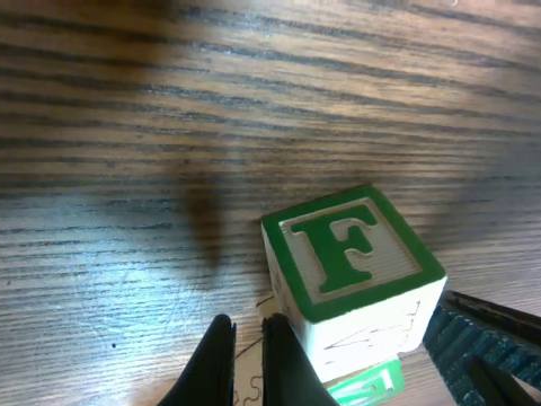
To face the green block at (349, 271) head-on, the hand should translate 0.9 inches right and 1.1 inches up.
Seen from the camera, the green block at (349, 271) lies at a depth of 2.9 inches.
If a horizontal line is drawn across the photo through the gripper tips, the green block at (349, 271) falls above it.
